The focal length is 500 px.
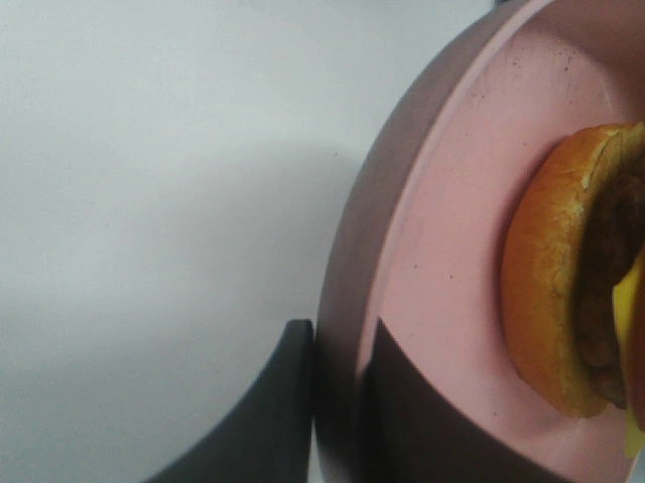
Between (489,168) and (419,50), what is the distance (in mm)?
221

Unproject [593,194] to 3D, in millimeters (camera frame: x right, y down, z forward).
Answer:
(80, -8, 150)

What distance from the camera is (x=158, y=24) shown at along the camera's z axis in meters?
0.23

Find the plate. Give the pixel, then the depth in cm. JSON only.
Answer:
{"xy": [443, 231], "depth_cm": 14.5}

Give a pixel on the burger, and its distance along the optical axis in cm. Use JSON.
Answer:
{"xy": [564, 292], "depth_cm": 14.6}

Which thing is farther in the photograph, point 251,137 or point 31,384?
point 251,137

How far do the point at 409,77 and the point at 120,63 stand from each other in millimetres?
193

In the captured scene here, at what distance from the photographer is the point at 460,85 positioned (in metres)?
0.09

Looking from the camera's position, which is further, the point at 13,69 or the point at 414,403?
the point at 13,69

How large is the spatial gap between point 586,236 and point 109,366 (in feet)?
0.66

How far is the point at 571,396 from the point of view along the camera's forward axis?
0.491ft

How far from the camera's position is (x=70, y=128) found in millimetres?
208

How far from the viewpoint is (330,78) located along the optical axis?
0.30 metres

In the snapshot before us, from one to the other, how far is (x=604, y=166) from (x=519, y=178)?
0.077ft

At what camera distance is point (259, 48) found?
0.26 m

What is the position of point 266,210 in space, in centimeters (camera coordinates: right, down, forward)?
(-3.1, -0.7, 27.6)

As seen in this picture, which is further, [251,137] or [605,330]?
[251,137]

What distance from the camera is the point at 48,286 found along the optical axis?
0.685 feet

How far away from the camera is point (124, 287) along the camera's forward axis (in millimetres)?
229
